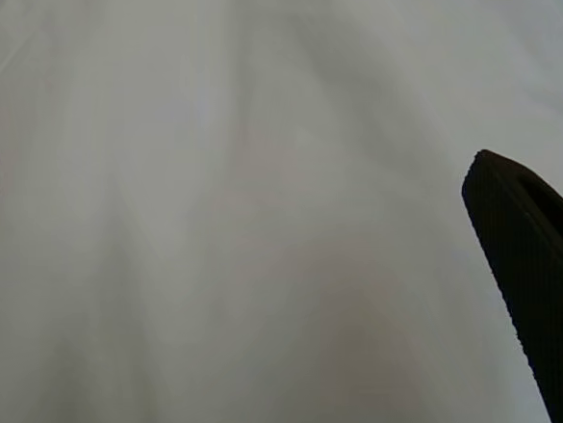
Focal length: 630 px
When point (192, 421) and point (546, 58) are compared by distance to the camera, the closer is point (192, 421).
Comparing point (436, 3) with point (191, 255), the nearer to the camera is point (191, 255).
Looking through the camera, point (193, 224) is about 21.2 centimeters away.
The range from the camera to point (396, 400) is 19.8 centimeters.
